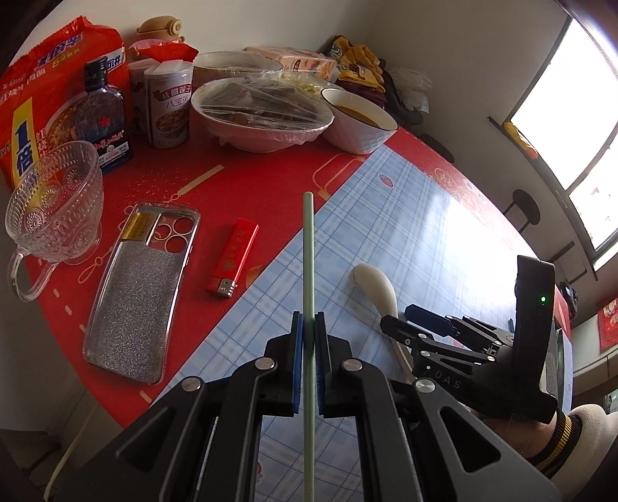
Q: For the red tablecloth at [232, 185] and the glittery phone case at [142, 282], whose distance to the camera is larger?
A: the red tablecloth
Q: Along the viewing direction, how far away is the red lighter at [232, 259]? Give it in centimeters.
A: 20.6 cm
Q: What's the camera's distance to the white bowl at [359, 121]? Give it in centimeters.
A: 30.7 cm
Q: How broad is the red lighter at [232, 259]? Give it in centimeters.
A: 2.3 cm
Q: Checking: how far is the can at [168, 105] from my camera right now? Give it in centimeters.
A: 20.9 cm
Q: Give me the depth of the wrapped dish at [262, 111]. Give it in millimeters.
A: 248 mm
